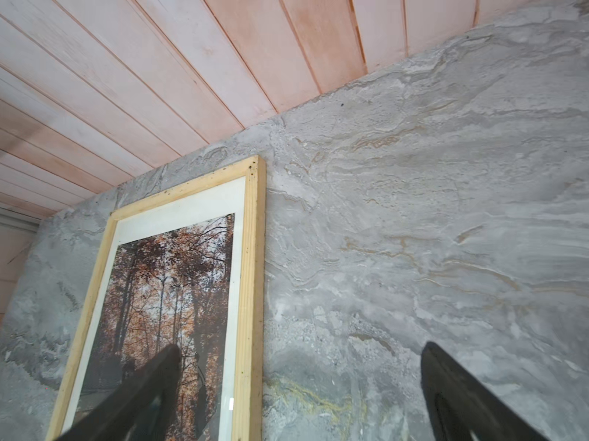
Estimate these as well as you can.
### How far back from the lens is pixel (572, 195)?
Roughly 7.2 in.

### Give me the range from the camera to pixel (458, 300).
Roughly 7.7 in.

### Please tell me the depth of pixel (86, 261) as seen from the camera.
Roughly 19.4 in.

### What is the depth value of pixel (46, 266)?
Roughly 22.3 in.

